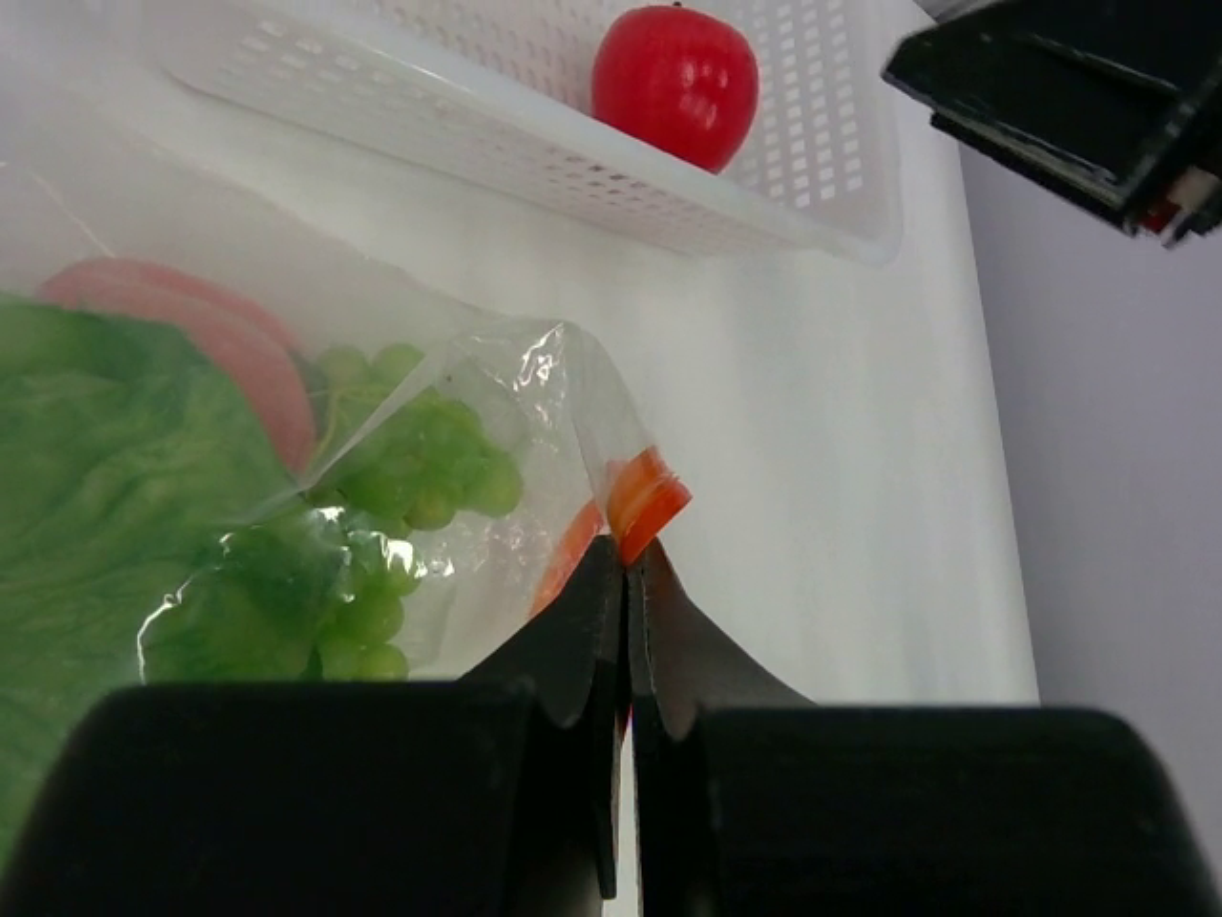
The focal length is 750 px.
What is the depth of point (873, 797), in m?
0.03
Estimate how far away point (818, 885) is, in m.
0.03
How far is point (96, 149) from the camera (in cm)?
23.2
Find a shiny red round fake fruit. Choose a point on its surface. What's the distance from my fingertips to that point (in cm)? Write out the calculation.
Where the fingertips would meet: at (625, 556), depth ≈ 14.9 cm
Shiny red round fake fruit: at (676, 75), depth ≈ 31.7 cm
Forward = object depth − fingertip depth = 31.7 − 14.9 = 16.8 cm
Right of the fingertips ≈ 2.3 cm
Down from the fingertips ≈ -18.3 cm
Distance = √(forward² + right² + down²) = √(16.8² + 2.3² + (-18.3)²) = 24.9 cm
